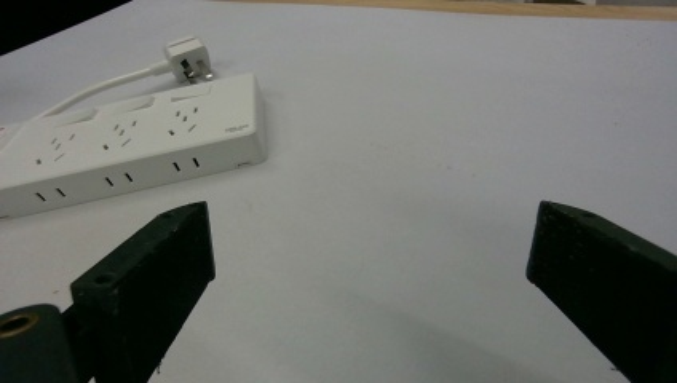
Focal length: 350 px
1. What's the range from the camera to pixel x=508, y=166?
roughly 195 mm
2. What's the range from the camera to pixel x=572, y=74?
roughly 252 mm
3. What's the range from the camera to pixel x=115, y=311?
roughly 58 mm
4. What's the range from the camera to pixel x=173, y=78?
roughly 345 mm
5. What's the range from the camera to pixel x=237, y=355?
roughly 142 mm
